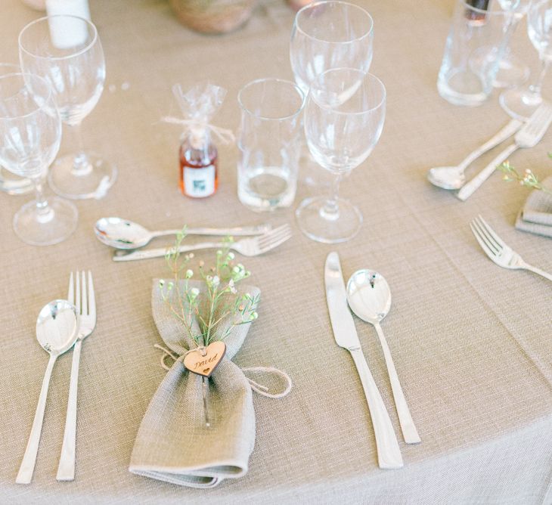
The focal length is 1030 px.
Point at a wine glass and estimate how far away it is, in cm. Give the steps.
Location: (72, 94)
Edge pixels: (57, 17), (88, 196)
Span in pixels = sqrt((88 - 57)^2 + (196 - 17)^2) = 182 px
Real span: about 18.0 cm
Depth = focal length * real span / span in pixels = 1030 * 18.0 / 182 = 101.9 cm
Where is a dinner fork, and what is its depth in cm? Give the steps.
Location: (85, 329)
Edge pixels: (65, 479), (89, 271)
Span in pixels = sqrt((89 - 65)^2 + (479 - 271)^2) = 209 px
Real span: about 18.4 cm
Depth = focal length * real span / span in pixels = 1030 * 18.4 / 209 = 90.7 cm
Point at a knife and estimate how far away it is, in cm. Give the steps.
Location: (365, 375)
Edge pixels: (326, 258), (394, 467)
Span in pixels = sqrt((394 - 326)^2 + (467 - 258)^2) = 220 px
Real span: about 19.0 cm
Depth = focal length * real span / span in pixels = 1030 * 19.0 / 220 = 89.0 cm
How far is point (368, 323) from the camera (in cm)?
92.2
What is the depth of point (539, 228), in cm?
99.9
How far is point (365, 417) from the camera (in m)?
0.851
